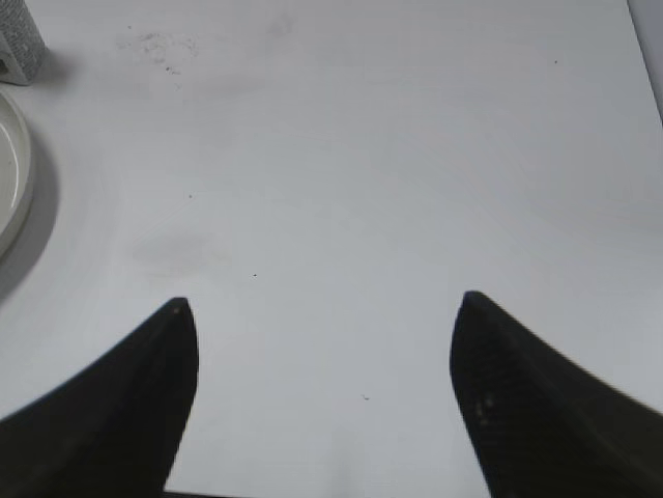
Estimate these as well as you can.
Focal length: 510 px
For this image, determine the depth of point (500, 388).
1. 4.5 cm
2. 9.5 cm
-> 2
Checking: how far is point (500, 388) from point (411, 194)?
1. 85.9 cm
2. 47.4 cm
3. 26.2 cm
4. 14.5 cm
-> 3
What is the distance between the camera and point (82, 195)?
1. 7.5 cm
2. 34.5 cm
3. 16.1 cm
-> 2
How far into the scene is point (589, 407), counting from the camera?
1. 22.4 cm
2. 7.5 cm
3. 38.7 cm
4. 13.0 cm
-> 2
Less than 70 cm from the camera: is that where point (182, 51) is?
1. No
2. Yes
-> 2
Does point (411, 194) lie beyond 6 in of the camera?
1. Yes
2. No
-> 1
